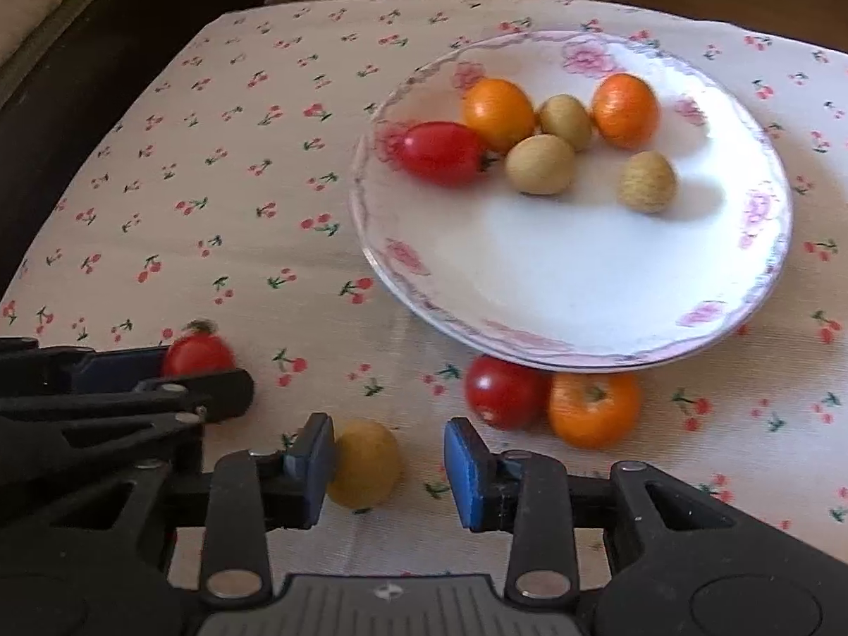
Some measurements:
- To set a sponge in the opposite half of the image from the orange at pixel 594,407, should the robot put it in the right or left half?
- left
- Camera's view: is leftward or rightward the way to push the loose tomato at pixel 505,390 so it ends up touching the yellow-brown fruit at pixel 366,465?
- leftward
